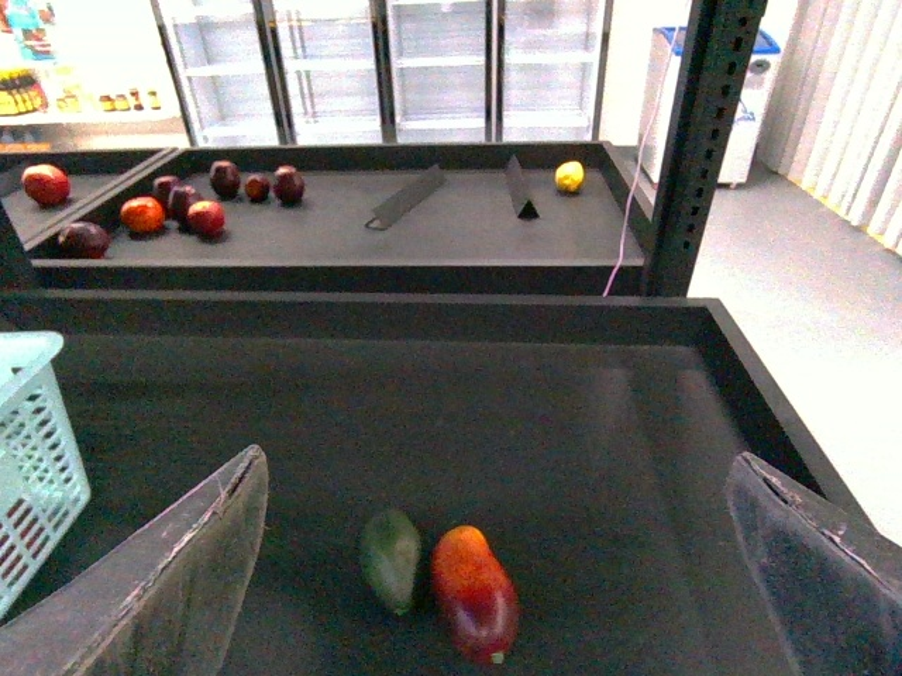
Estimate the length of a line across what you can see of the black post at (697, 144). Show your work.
Real span ≈ 7.1 cm
Edge pixels: (668, 137), (724, 152)
Span in pixels = √((724 − 668)² + (152 − 137)²) = 58 px
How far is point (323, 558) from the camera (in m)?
0.527
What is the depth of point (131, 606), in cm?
6.4
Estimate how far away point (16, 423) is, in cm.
46.2
